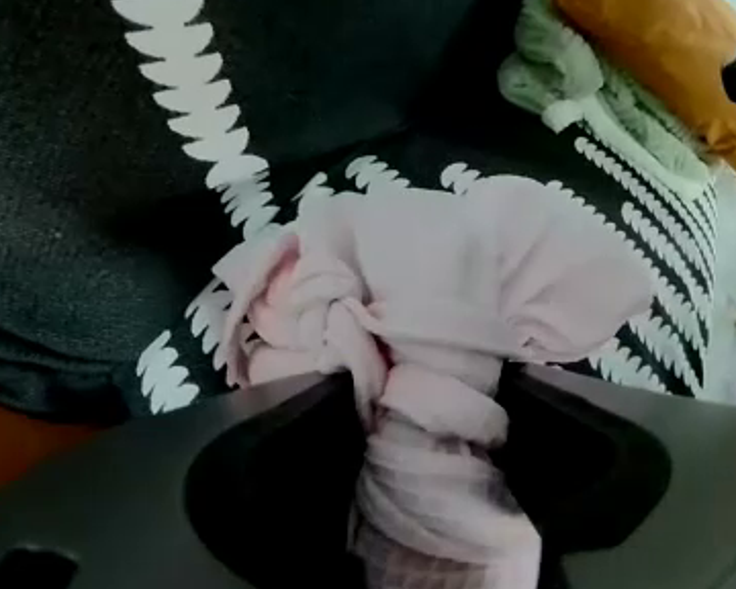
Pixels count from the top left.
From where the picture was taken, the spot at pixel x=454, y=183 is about 0.296 m away.
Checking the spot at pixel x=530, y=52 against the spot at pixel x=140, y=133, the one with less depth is the spot at pixel x=140, y=133.
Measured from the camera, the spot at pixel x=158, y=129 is 0.139 m away.
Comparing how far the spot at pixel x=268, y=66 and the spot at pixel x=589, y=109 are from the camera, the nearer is the spot at pixel x=268, y=66.
